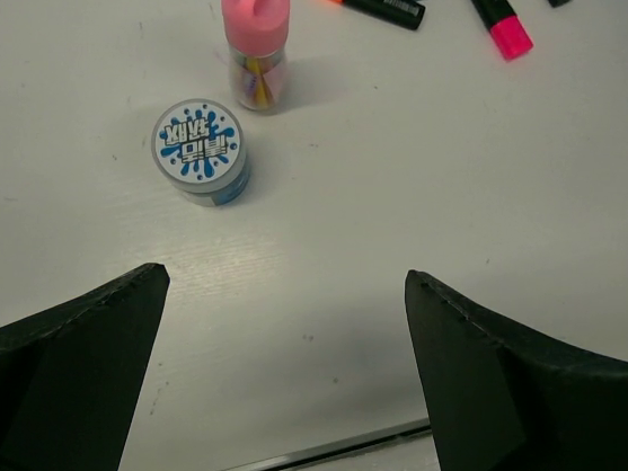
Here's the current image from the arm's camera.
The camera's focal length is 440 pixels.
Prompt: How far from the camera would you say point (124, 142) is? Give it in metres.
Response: Close to 0.363 metres.

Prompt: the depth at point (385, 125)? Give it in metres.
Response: 0.385 metres, roughly.

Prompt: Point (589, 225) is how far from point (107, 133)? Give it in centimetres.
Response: Just about 42.1 centimetres.

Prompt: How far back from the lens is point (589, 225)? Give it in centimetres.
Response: Close to 38.9 centimetres.

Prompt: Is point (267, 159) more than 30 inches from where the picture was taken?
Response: No

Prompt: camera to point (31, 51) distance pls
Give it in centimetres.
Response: Its depth is about 36.6 centimetres.

